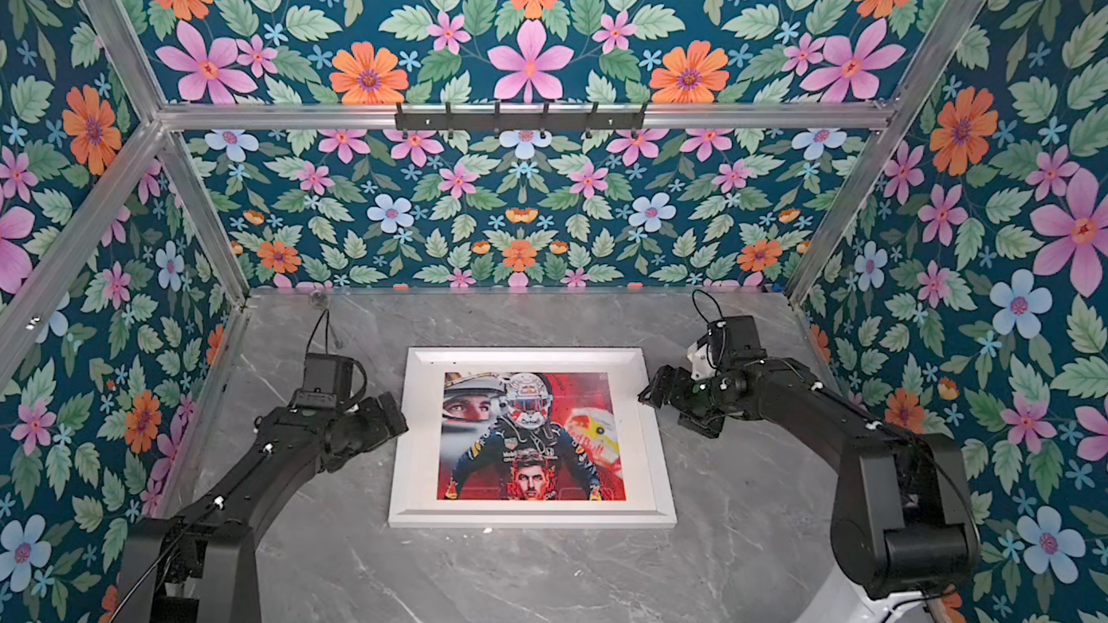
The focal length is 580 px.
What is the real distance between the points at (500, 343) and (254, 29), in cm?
65.2
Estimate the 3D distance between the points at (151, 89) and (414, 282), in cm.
56.1
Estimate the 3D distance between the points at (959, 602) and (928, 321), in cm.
41.5
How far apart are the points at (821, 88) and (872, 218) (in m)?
0.261
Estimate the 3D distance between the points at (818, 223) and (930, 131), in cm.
25.5
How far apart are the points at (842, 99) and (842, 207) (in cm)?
20.9
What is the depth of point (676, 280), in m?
1.244
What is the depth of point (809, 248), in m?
1.167
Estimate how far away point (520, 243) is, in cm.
116.8
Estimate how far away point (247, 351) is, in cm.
113.2
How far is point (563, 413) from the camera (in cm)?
103.1
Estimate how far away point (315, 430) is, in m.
0.630
